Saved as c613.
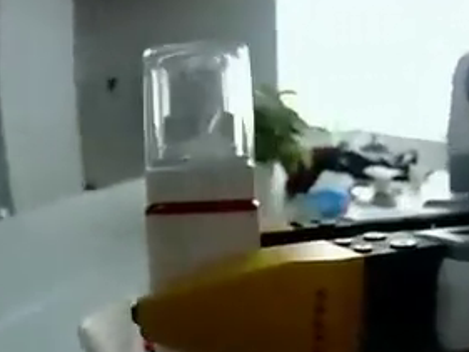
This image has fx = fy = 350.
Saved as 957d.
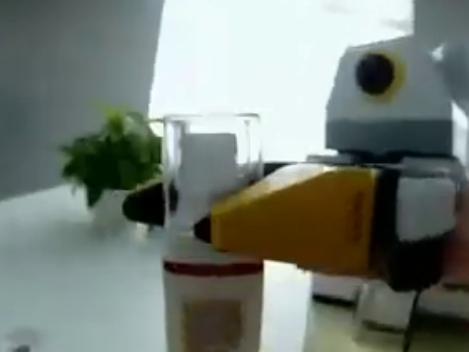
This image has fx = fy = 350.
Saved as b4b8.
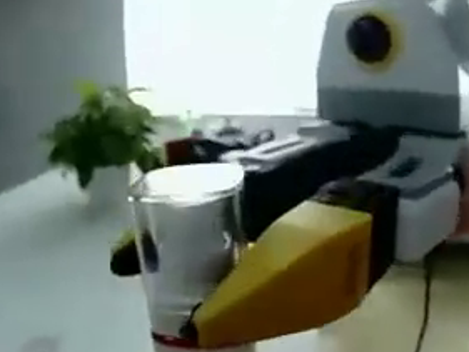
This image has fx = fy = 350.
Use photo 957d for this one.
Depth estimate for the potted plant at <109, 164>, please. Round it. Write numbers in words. Ninety-five centimetres
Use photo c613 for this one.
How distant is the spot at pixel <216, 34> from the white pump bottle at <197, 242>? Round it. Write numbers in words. Two hundred seventy-six centimetres
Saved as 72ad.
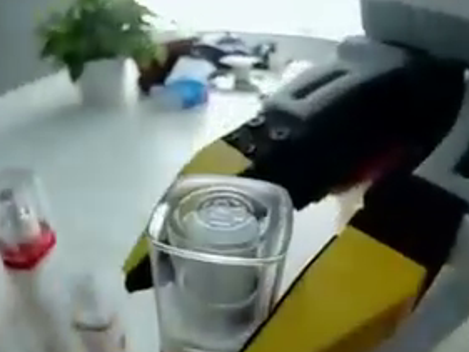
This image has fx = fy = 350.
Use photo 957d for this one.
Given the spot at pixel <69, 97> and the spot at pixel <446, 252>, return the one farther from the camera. The spot at pixel <69, 97>
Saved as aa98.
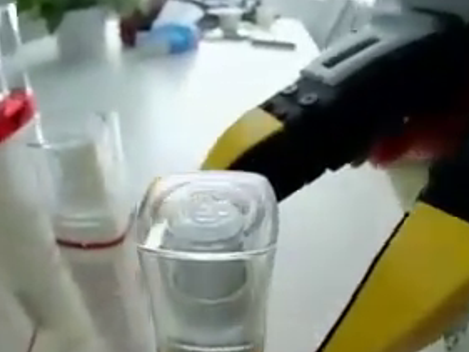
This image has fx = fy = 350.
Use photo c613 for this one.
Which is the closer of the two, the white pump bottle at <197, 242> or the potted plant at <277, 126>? The white pump bottle
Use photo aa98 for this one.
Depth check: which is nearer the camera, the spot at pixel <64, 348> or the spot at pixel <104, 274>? The spot at pixel <104, 274>
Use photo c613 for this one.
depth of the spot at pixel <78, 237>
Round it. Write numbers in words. Eighty-one centimetres
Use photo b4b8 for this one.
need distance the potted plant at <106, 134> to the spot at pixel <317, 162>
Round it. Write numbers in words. Eighty-seven centimetres
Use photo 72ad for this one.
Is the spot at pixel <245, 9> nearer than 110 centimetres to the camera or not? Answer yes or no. No
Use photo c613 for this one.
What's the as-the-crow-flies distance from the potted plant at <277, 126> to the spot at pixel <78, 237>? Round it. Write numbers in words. Sixty-three centimetres
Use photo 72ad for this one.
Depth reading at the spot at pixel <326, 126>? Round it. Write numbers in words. Eleven centimetres
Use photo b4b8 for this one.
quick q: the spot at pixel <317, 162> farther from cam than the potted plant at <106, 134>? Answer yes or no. No
